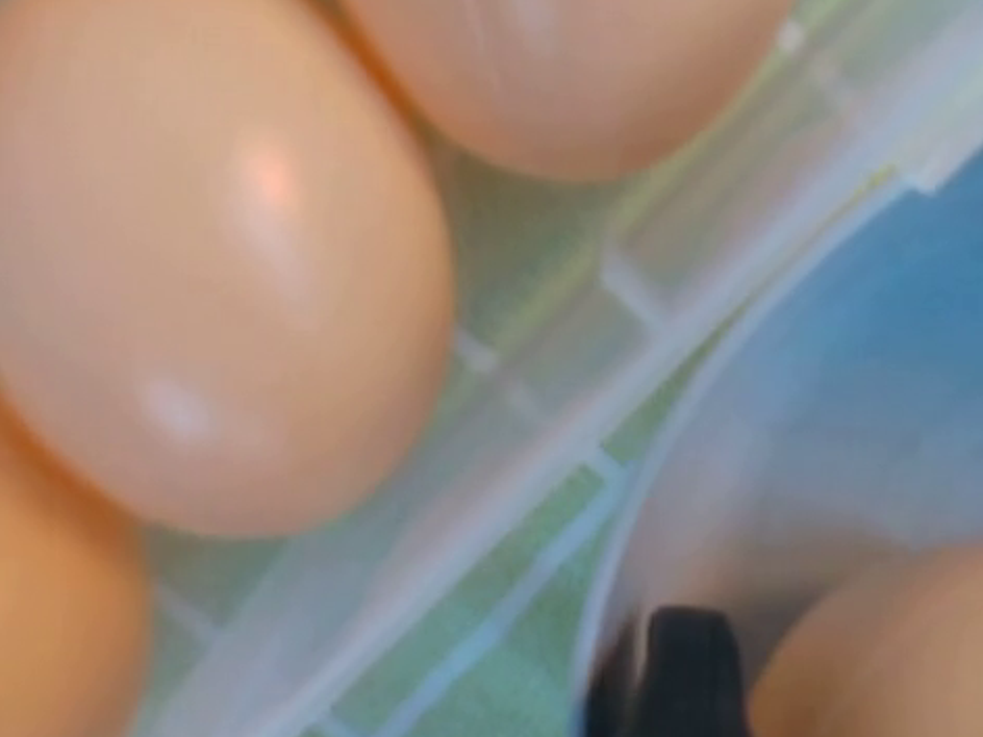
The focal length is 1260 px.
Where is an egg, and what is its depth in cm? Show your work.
Pixel: (196, 238)
Edges: (0, 383), (386, 100)
Size in pixels = sqrt((386 - 0)**2 + (383 - 100)**2) = 479 px
Actual size ~ 4.4 cm
Distance from the camera = focal length * actual size / size in pixels = 1260 * 4.4 / 479 = 11.6 cm
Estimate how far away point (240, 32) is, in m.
0.111
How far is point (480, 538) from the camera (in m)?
0.158
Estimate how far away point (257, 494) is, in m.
0.120
